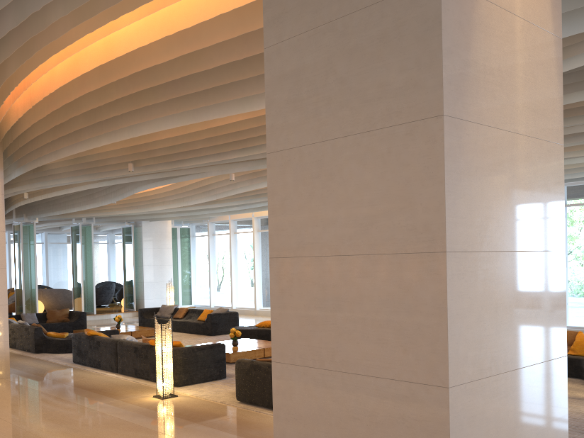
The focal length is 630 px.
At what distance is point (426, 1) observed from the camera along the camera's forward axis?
3006mm

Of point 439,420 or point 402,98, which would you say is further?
point 402,98

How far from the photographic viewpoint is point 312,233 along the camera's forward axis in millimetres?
3509

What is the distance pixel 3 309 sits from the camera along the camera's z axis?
1064 centimetres

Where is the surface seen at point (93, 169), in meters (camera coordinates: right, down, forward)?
(-3.64, -0.91, 11.76)

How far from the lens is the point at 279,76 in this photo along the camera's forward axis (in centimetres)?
375

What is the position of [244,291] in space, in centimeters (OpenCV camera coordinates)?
(-176, 267, 2301)

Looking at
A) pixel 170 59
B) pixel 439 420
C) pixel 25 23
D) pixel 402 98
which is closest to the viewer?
pixel 439 420

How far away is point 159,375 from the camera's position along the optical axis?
864 centimetres

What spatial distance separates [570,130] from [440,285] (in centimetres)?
666

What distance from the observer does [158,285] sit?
77.2 feet

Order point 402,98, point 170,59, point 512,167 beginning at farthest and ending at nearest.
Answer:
point 170,59, point 512,167, point 402,98

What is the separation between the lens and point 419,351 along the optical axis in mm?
2948

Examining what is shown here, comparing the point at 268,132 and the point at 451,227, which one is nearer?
the point at 451,227

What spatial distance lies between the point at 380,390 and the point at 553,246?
1.37m

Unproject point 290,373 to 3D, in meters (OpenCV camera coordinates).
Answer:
(-0.01, 0.90, 3.61)

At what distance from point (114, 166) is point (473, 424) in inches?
379

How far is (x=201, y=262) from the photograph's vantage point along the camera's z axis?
25.1 meters

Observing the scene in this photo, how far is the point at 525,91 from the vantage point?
3.45m

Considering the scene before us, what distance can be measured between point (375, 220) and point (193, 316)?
15.1m

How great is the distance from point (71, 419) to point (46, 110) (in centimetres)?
395

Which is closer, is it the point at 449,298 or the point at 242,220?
the point at 449,298

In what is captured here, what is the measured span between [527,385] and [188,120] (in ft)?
17.5
